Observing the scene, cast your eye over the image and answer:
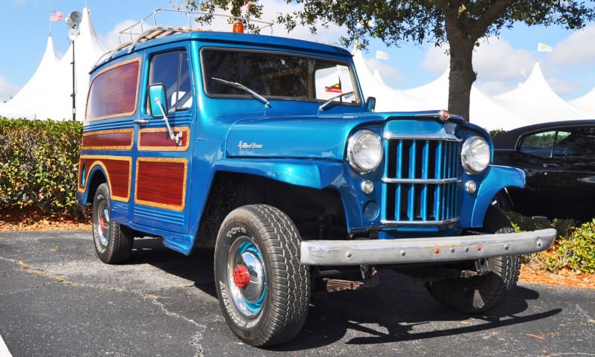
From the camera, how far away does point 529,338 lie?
4.22 m

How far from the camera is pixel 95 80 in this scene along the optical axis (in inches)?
279

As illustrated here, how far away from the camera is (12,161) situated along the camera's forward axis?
9.39 m

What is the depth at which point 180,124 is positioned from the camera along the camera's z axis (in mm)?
4922

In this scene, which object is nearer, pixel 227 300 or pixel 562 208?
pixel 227 300

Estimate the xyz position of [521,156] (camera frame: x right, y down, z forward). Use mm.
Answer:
(2813, -275, 8086)

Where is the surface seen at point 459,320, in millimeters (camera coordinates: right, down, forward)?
(1169, 1029, 4656)

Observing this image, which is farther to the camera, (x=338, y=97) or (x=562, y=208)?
(x=562, y=208)

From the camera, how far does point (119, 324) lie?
438cm

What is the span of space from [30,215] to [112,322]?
244 inches

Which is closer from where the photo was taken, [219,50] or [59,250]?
[219,50]

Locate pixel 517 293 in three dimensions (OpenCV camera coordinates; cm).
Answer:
(190, 99, 556)

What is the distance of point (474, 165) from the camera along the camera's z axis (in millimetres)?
4230

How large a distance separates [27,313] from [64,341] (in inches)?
32.4

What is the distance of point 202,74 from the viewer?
485cm

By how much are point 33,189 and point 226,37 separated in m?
5.76

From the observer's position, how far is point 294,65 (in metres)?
5.28

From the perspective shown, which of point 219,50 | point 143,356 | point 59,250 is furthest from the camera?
point 59,250

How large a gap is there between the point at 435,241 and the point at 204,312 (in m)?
1.93

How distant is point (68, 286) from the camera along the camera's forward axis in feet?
18.1

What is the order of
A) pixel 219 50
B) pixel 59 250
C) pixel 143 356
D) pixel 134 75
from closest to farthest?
pixel 143 356
pixel 219 50
pixel 134 75
pixel 59 250

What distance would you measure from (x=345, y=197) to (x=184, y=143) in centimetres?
158

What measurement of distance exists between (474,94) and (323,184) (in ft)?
82.1
